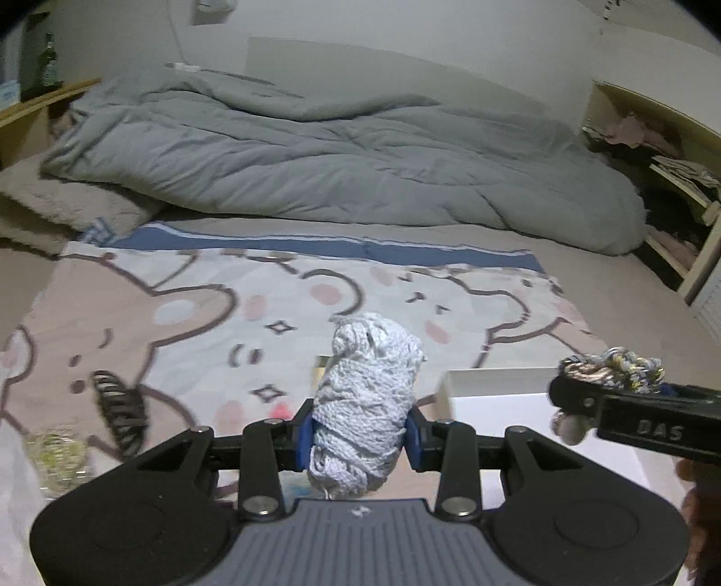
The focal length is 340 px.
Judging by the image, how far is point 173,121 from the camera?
0.562 meters

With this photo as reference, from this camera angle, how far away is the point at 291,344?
41.1 cm

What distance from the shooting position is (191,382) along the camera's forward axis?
347mm

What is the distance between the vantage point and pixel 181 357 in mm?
368

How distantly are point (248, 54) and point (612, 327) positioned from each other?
1.302 m

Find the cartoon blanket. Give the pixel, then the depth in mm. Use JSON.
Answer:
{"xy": [203, 315], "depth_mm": 417}

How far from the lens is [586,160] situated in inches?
36.81

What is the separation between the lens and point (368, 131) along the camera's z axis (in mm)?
819

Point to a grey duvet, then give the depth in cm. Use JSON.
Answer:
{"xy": [338, 153], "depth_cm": 72.1}

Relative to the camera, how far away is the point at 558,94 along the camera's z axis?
981 mm

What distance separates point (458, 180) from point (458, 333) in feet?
1.482

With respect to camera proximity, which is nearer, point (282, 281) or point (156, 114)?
point (282, 281)

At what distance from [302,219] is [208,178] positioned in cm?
21.9

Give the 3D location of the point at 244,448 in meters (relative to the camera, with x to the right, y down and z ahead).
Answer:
(-0.032, 0.033, 0.085)

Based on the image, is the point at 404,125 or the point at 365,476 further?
the point at 404,125

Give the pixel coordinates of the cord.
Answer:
(613,368)

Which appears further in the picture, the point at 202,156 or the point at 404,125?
the point at 404,125

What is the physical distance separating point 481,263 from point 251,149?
0.533 m

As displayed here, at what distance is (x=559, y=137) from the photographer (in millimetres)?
929

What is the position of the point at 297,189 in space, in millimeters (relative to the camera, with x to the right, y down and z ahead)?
(-129, -286, 640)
